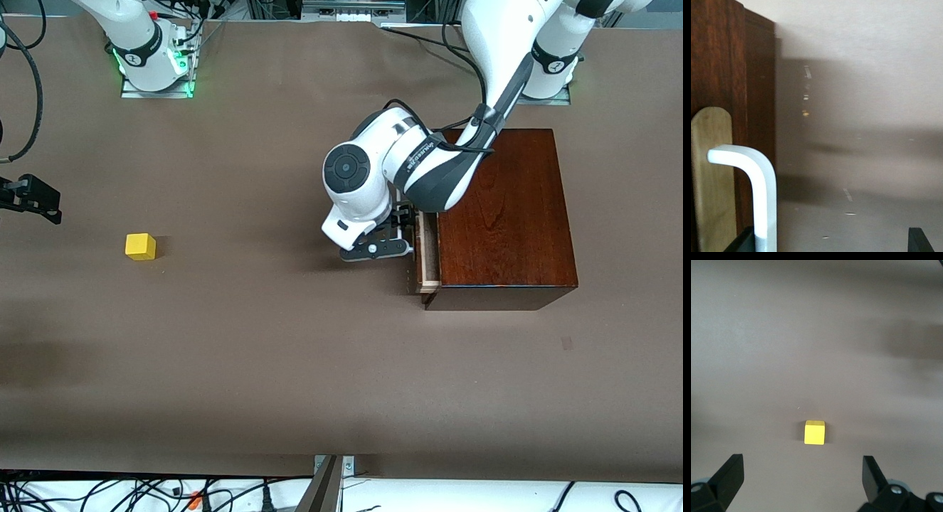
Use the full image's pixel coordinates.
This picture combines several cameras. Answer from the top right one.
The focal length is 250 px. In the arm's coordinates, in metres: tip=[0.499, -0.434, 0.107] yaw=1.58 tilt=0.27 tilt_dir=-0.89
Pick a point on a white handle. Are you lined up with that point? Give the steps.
White handle: pixel (762, 201)
Spot straight below the gripper: (864, 167)
Offset right in the image ≈ -0.032 m
Offset up in the image ≈ 0.035 m (measured parallel to the ground, though from here the point appears below the landing spot)
Image right, in the arm's axes = (cos(yaw), sin(yaw)) = (cos(1.58), sin(1.58)) = (-0.009, 1.000)
Image up, in the arm's axes = (-sin(yaw), cos(yaw)) = (-1.000, -0.009)
Move = offset right × image right + offset up × image up = -0.032 × (-0.009, 1.000) + 0.035 × (-1.000, -0.009) = (-0.035, -0.032) m
New position = tip + move = (0.499, -0.434) + (-0.035, -0.032) = (0.464, -0.466) m
Distance to move = √((-0.035)² + (-0.032)²) = 0.047 m
Lined up (within 0.02 m)? 0.047 ≥ 0.02, so no
